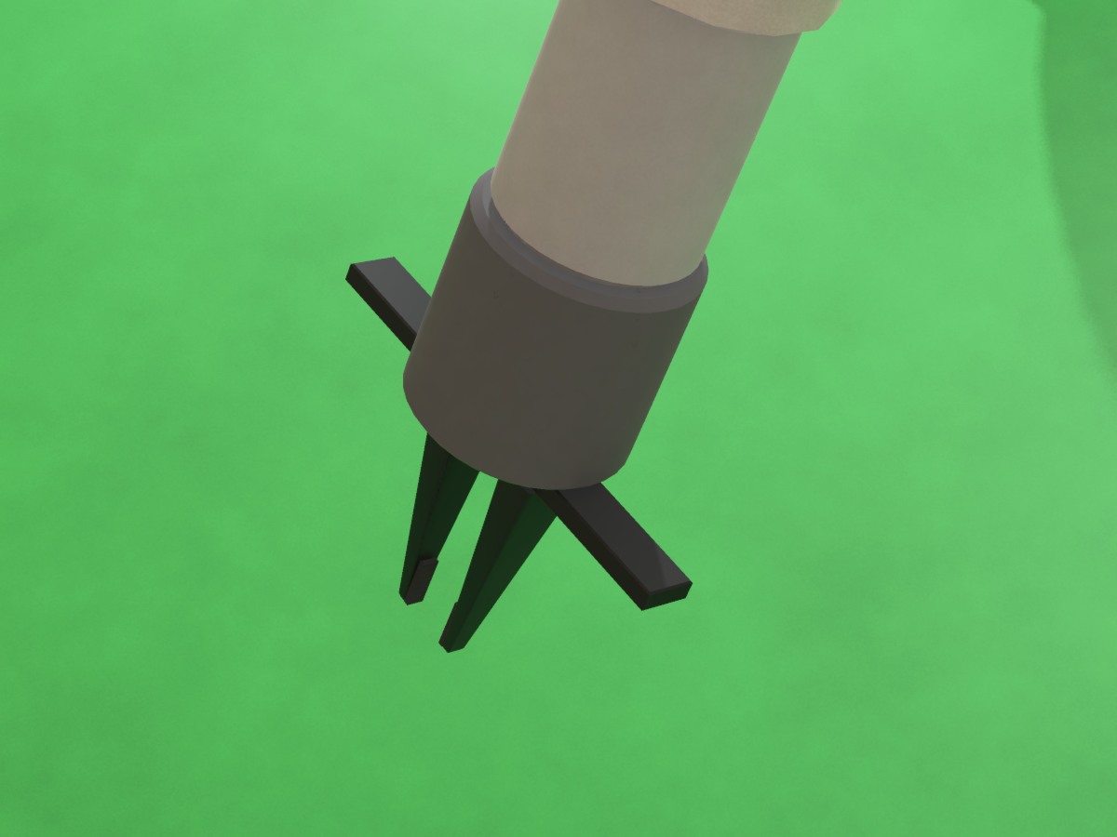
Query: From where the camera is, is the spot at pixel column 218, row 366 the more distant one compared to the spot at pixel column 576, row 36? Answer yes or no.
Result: yes
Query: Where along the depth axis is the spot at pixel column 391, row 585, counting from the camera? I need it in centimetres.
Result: 90.7
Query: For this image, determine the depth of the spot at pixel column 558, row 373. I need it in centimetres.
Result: 65.0
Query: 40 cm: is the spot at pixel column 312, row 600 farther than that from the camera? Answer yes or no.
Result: yes
